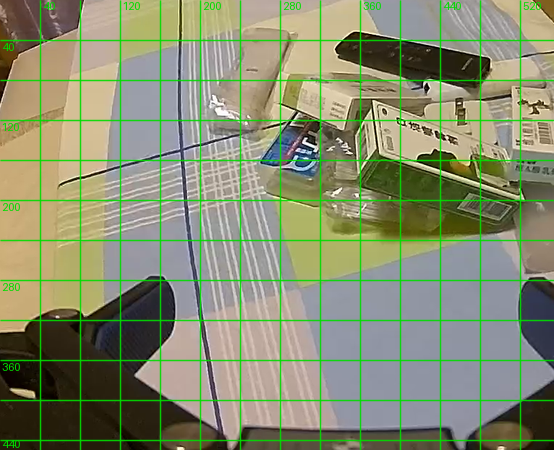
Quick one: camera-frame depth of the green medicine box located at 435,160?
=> About 32.8 cm from the camera.
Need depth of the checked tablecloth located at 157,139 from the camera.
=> Somewhere near 49.2 cm.
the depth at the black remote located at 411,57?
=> 46.5 cm from the camera.
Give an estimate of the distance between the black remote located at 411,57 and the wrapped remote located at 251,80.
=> Around 15.1 cm.
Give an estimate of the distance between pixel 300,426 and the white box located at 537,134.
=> Around 24.9 cm.
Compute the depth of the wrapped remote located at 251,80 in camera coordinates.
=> I'd say 49.3 cm.
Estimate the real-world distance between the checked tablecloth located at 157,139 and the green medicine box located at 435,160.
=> The distance is about 27.1 cm.
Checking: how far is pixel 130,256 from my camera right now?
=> 41.8 cm, roughly.
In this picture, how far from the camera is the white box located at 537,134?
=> It's 33.6 cm away.
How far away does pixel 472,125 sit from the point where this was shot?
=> Roughly 39.3 cm from the viewpoint.
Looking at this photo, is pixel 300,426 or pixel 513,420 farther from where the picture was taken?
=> That would be pixel 300,426.
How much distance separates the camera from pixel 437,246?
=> About 36.9 cm from the camera.
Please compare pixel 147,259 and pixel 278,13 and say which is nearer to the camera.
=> Pixel 147,259, by the look of it.
